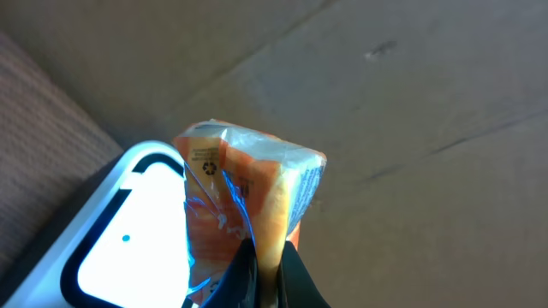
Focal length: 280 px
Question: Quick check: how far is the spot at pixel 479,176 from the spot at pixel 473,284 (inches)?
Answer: 5.4 in

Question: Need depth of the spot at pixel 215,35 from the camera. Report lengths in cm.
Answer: 20.0 cm

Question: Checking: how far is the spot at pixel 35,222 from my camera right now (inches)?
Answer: 6.8 in

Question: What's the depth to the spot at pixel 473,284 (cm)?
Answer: 28.5 cm

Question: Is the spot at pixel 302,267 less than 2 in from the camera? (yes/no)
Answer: No

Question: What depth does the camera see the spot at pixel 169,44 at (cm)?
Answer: 20.8 cm

